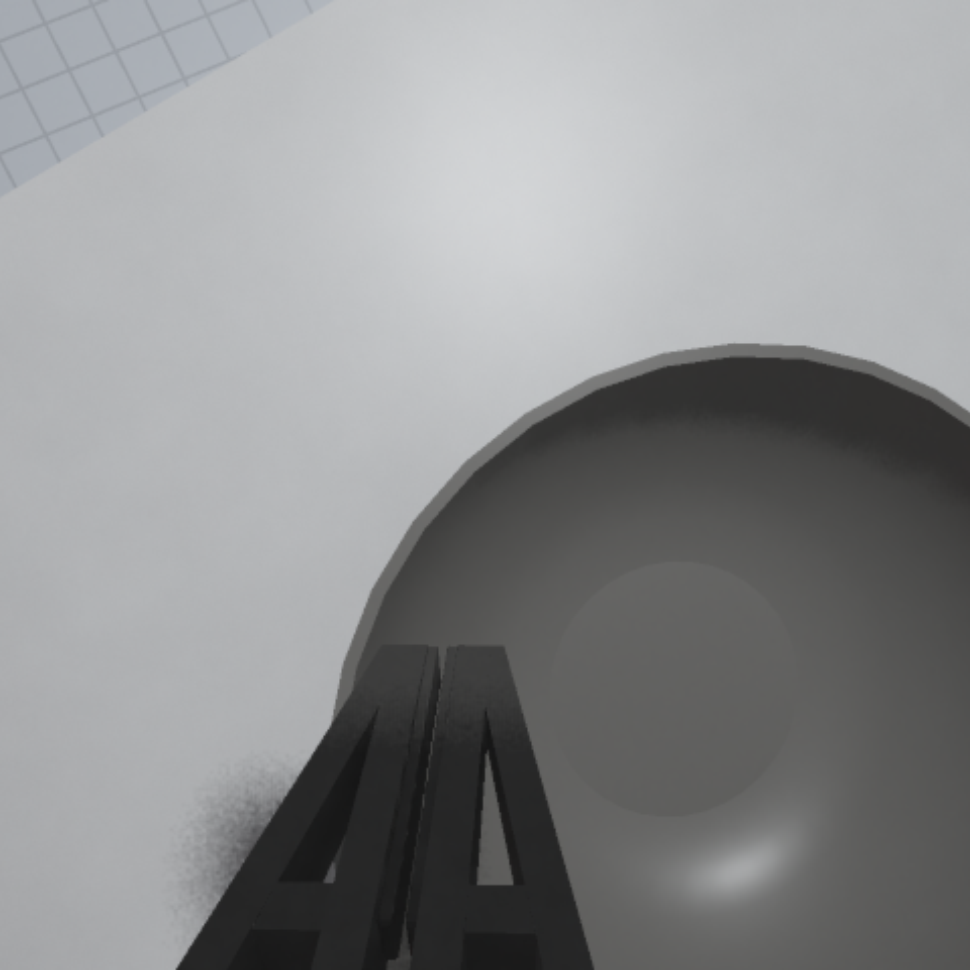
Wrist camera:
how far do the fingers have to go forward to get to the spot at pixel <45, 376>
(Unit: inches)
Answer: 5.2
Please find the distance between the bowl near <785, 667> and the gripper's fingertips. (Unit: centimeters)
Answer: 18.1
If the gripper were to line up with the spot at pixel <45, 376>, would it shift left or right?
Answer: left
